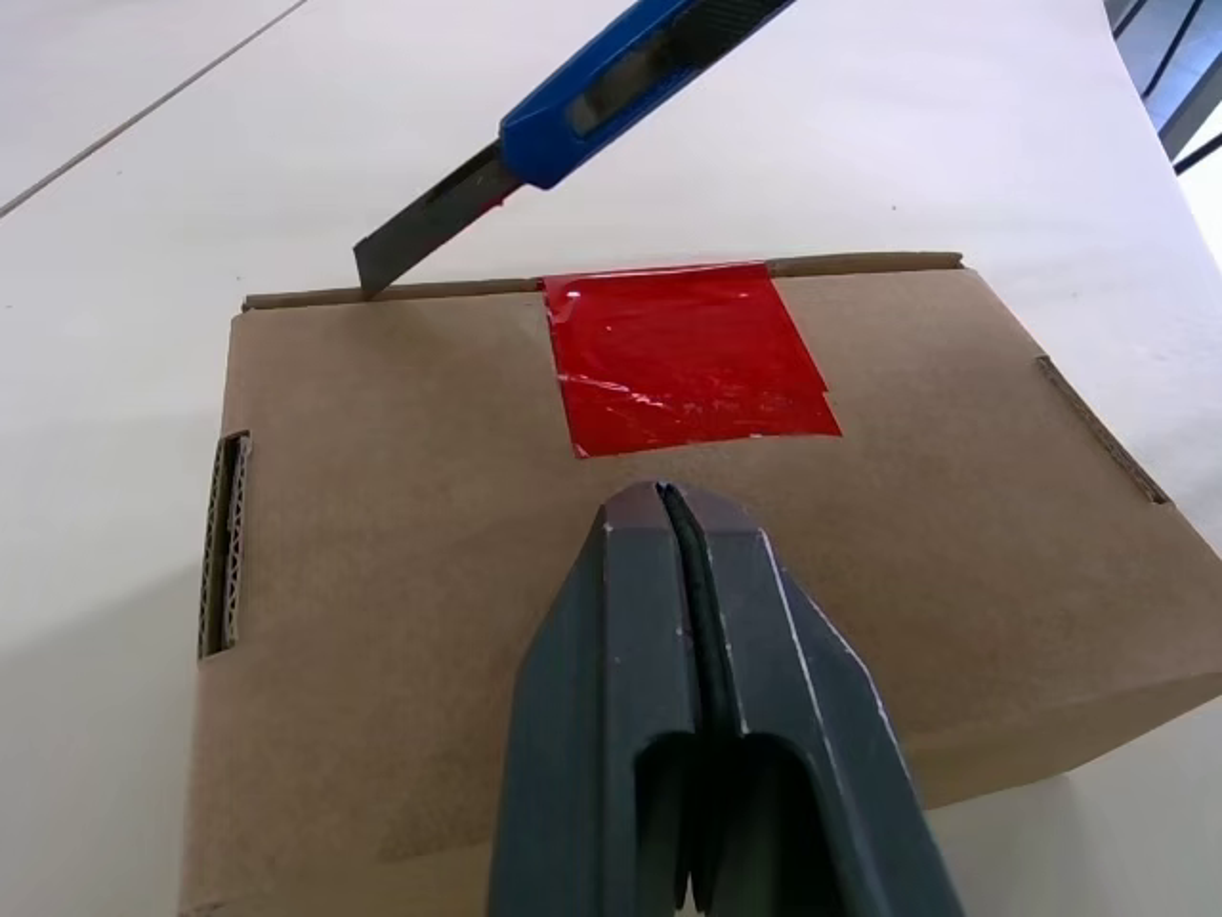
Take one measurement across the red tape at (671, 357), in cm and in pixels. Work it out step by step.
True span ≈ 4.5 cm
Edge pixels: (559, 368), (804, 346)
Span in the image = √((804 − 559)² + (368 − 346)²) = 246 px
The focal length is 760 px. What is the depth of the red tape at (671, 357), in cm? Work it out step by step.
Distance from the camera = focal length × true span / span in the image = 760 × 4.5 / 246 = 13.9 cm
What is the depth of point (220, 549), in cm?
10.1
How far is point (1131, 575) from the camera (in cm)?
10.9
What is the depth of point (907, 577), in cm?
10.7
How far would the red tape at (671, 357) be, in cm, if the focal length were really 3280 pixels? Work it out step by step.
Distance from the camera = focal length × true span / span in the image = 3280 × 4.5 / 246 = 60.0 cm
